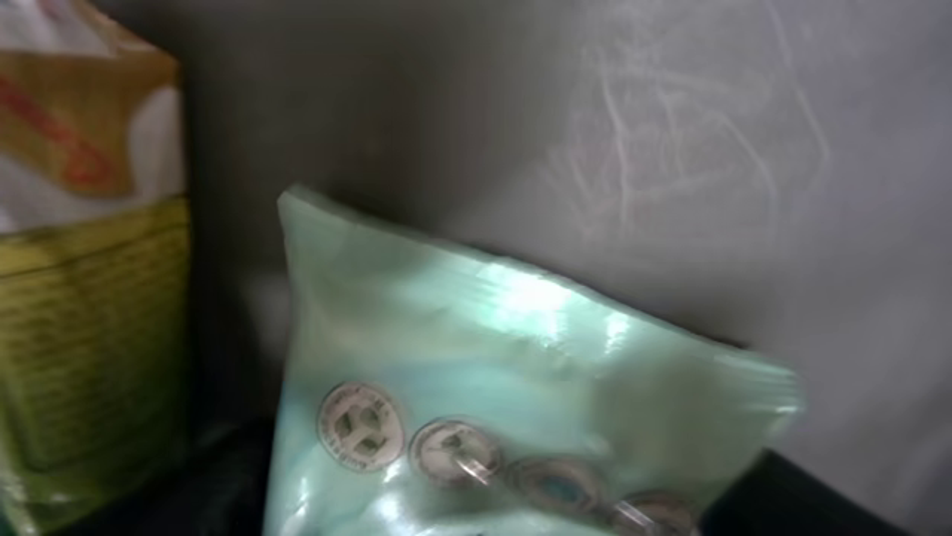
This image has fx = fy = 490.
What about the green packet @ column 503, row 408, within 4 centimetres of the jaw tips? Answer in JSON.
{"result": true}
